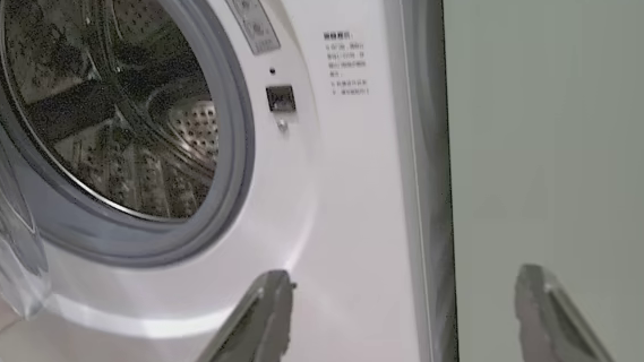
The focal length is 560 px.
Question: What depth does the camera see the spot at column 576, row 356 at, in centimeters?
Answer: 7.3

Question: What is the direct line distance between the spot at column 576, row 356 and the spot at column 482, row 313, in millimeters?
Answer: 444

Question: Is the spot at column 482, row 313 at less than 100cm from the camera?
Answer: yes

